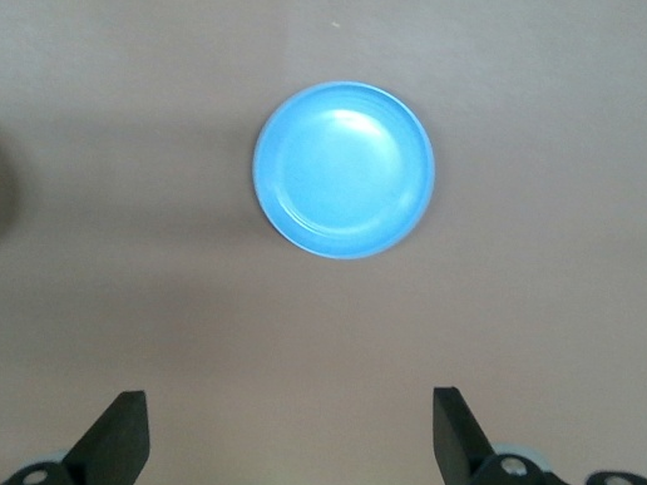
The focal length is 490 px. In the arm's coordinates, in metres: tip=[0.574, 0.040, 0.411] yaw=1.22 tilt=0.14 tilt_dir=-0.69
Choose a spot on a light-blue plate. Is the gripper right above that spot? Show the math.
Light-blue plate: pixel (344, 168)
Spot straight below the gripper: (326, 184)
Error right in the picture: about 0.020 m
Error up in the picture: about 0.018 m
Picture right, in the arm's axes = (cos(yaw), sin(yaw)) = (cos(1.22), sin(1.22)) = (0.344, 0.939)
Picture up, in the arm's axes = (-sin(yaw), cos(yaw)) = (-0.939, 0.344)
Move = error right * picture right + error up * picture up = 0.020 * (0.344, 0.939) + 0.018 * (-0.939, 0.344) = (-0.010, 0.025) m
Target = tip + move = (0.574, 0.040) + (-0.010, 0.025) = (0.564, 0.065) m
Length of the move = sqrt((-0.010)^2 + 0.025^2) = 0.027 m
Lined up (within 0.02 m)? 0.027 >= 0.02, so no
